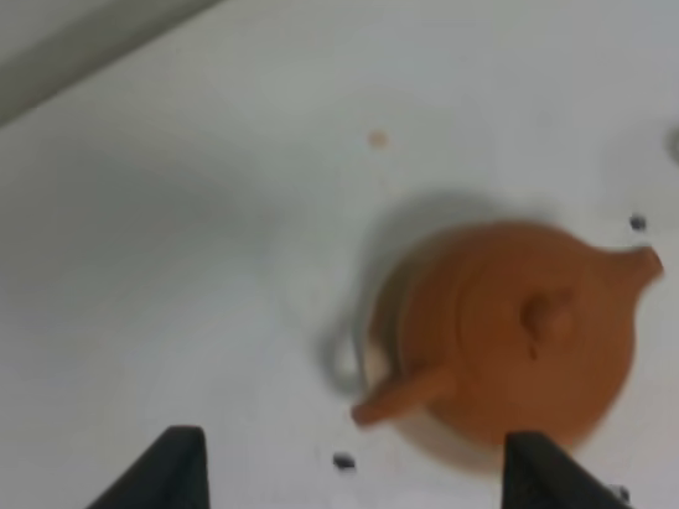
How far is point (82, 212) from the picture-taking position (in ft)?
1.104

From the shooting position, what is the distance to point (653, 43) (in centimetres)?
38.3

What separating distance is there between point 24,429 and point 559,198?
256mm

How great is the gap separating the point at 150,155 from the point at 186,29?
6.4 cm

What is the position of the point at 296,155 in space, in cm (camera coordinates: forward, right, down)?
(35.2, -2.0, -4.6)

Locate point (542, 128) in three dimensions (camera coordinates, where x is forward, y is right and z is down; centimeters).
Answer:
(36.6, 9.7, -6.1)

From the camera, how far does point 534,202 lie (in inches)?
13.98

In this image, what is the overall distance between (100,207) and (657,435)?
10.32 inches

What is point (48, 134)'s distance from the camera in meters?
0.344

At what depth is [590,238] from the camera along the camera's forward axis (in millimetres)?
352

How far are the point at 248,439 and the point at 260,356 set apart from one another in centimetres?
3.5

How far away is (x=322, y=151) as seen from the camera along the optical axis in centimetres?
35.3

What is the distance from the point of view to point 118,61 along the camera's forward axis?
1.158ft

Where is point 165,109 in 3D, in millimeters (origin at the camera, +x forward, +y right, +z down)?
(351, -81, -67)

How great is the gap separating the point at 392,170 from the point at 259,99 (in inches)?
2.79

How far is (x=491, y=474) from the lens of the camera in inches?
12.46

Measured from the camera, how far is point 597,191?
1.177 ft
